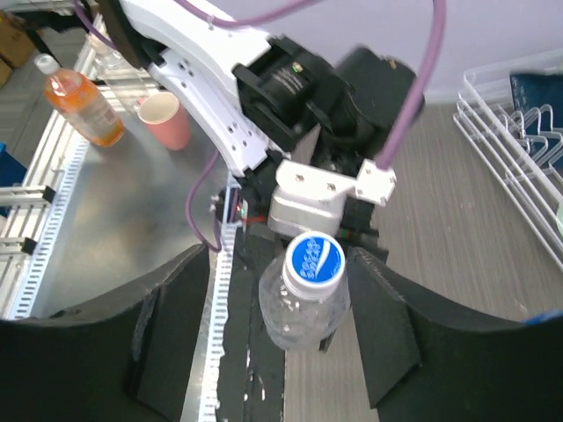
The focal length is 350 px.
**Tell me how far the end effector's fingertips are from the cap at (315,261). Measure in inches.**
around 1 inch

